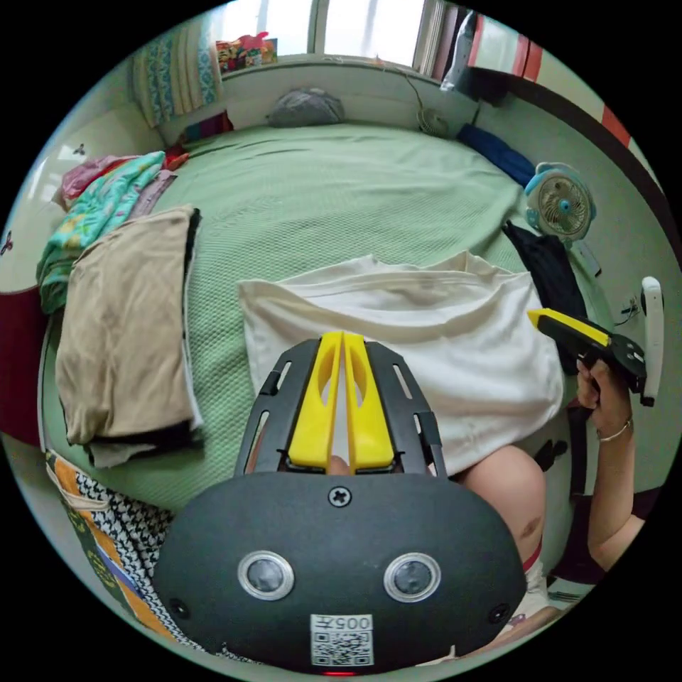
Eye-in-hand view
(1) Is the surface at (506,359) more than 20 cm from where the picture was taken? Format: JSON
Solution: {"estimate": true}
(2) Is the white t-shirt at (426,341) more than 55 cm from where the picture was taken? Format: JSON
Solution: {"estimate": false}
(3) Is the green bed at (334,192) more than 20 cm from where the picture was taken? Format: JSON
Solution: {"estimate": true}
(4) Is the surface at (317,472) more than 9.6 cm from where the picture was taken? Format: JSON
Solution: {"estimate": false}
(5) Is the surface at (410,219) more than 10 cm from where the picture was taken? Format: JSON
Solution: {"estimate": true}
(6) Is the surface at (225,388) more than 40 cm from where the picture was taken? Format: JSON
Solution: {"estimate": false}
